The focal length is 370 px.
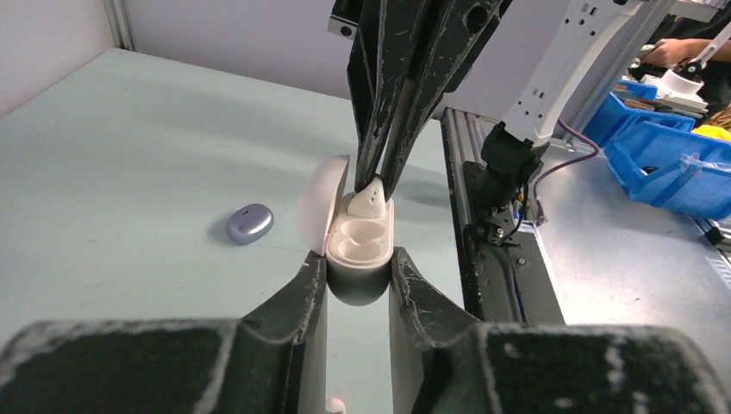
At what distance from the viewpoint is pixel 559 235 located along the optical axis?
629mm

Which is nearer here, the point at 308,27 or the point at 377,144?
the point at 377,144

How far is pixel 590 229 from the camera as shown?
2.152ft

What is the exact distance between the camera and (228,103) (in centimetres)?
70.5

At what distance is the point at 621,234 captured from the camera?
667 mm

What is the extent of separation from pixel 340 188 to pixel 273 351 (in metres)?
0.111

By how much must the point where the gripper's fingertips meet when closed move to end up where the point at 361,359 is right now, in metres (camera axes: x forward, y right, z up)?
(0.243, -0.005, -0.142)

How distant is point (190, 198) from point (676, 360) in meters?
0.557

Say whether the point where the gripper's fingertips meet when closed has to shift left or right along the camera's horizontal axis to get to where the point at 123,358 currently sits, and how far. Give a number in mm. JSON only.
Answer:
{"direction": "left", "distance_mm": 20}

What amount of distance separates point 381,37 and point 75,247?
1.522 feet

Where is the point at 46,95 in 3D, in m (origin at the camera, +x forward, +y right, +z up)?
(0.609, -0.534, 0.186)

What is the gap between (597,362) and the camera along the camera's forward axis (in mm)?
32

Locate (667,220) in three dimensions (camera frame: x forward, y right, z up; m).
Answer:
(0.732, 0.597, -0.026)

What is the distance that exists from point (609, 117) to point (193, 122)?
2.939ft

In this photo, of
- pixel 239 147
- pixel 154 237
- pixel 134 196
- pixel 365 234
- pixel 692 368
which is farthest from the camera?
pixel 239 147

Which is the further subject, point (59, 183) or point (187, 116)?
point (187, 116)

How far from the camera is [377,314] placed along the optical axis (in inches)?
3.24

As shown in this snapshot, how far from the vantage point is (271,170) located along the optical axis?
59.3 cm

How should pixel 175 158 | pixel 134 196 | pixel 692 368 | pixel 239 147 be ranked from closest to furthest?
1. pixel 692 368
2. pixel 134 196
3. pixel 175 158
4. pixel 239 147

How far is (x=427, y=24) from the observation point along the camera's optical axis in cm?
14.4

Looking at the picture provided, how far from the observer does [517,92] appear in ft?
2.750

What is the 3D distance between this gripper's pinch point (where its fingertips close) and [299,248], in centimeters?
35.9

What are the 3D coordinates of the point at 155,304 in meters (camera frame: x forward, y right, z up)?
(0.402, -0.232, -0.105)

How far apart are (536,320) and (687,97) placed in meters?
1.177

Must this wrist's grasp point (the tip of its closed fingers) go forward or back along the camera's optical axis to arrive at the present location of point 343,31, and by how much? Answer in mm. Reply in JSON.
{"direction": "forward", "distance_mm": 45}

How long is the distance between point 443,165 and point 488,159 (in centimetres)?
13.8
